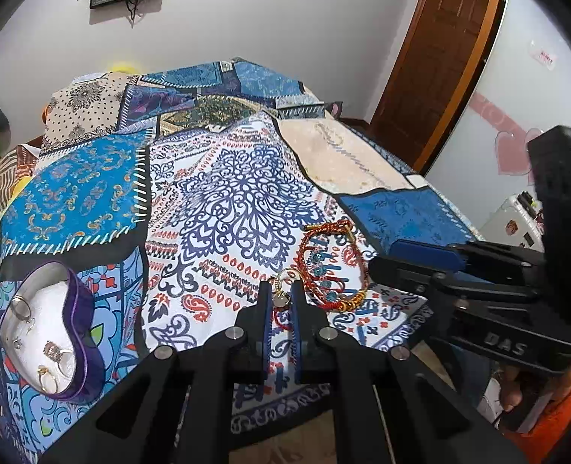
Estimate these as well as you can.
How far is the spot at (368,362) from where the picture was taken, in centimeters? 6.6 cm
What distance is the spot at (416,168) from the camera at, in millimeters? 1120 mm
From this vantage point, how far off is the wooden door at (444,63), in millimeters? 1067 mm
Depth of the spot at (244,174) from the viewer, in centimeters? 18.0 cm
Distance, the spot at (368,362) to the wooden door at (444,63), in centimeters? 202.3 cm
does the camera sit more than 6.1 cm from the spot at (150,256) yes
